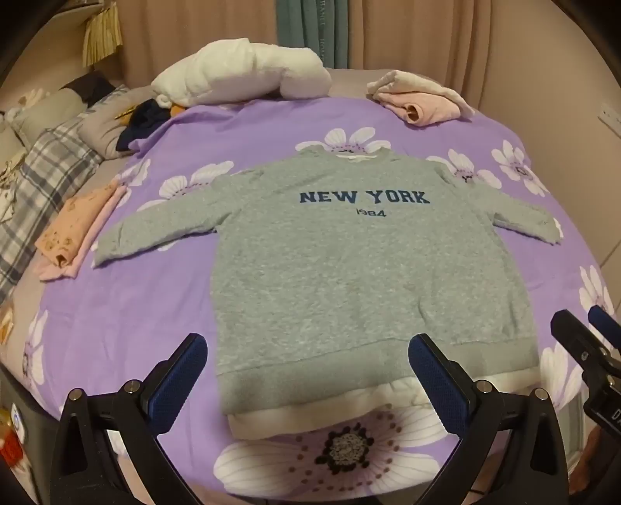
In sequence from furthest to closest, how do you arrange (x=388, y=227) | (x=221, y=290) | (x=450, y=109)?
(x=450, y=109) > (x=388, y=227) > (x=221, y=290)

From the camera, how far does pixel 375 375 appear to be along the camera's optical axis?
0.19 meters

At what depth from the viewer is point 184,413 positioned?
0.604 feet

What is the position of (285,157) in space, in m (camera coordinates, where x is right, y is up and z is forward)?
(-0.050, 0.235, 0.476)

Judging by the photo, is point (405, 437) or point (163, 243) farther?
point (163, 243)

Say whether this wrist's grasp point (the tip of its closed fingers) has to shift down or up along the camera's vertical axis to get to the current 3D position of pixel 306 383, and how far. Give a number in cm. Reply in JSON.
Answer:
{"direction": "down", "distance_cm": 6.9}

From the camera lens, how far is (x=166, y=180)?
45.4 cm

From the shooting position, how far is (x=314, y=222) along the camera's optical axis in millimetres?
338

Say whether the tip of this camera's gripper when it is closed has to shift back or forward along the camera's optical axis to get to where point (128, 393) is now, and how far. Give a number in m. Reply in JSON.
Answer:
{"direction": "back", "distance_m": 0.074}

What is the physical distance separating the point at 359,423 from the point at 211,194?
41.9cm

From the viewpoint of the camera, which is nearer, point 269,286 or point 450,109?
point 269,286

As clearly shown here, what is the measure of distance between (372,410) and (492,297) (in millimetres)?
218

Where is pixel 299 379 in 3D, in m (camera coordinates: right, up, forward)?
(-0.009, -0.101, 0.198)

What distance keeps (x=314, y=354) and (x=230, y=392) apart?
8.6cm

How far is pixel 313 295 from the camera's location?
0.26 m

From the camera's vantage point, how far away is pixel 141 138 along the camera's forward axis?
532 mm

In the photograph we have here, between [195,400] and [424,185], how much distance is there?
0.48m

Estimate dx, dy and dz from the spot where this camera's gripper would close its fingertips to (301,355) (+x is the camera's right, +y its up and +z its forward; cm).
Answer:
(-0.7, -4.9, 8.4)

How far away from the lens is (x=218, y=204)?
0.38 m

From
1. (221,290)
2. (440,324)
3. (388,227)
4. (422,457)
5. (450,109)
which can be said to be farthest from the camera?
(450,109)

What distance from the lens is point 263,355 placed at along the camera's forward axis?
0.701ft

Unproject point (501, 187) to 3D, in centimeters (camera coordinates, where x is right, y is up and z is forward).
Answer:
(47.1, 19.4, 42.1)

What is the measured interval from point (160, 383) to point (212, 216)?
12.22 inches

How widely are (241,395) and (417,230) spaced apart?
1.010 feet

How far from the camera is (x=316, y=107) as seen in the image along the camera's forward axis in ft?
1.78

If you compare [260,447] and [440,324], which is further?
[440,324]

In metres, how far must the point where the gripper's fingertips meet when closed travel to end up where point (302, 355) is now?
0.10
